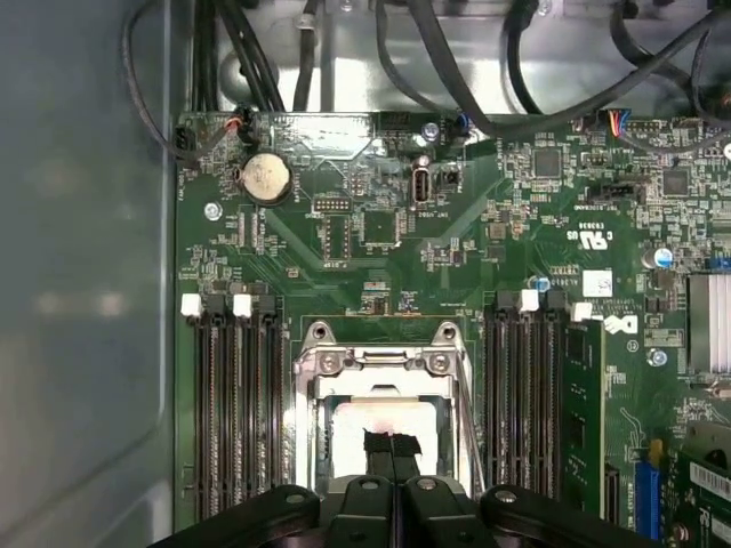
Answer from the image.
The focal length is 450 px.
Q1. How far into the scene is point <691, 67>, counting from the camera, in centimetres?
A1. 19.9 centimetres

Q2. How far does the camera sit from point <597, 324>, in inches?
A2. 6.7 inches

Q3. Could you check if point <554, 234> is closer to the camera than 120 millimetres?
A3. no

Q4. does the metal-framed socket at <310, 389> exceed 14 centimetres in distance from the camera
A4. yes

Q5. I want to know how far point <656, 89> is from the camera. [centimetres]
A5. 21.6 centimetres

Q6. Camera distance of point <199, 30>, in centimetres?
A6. 21.4 centimetres

